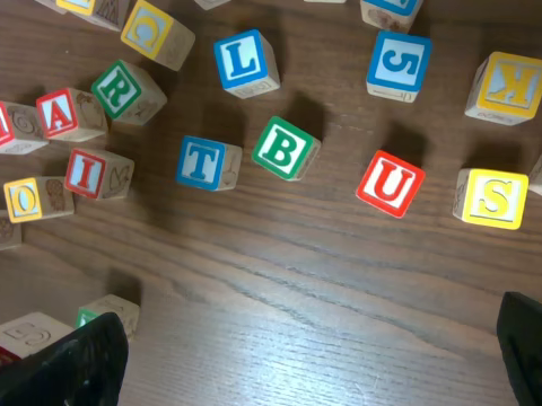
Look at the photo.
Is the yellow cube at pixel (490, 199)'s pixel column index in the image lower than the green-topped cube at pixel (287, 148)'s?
No.
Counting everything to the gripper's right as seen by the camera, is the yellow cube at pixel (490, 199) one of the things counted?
Yes.
